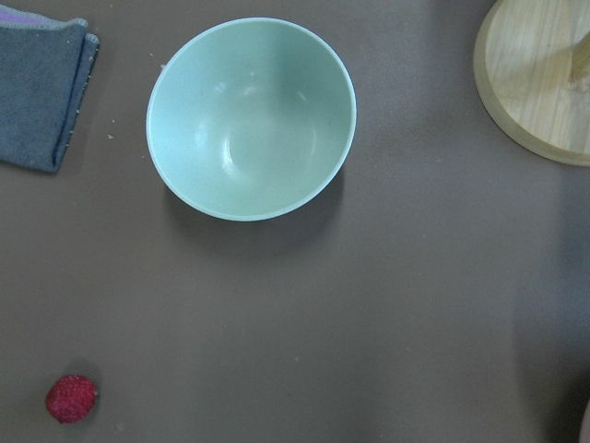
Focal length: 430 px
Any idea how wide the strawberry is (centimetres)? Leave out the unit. 3.0
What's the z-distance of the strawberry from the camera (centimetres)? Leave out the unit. 28.5
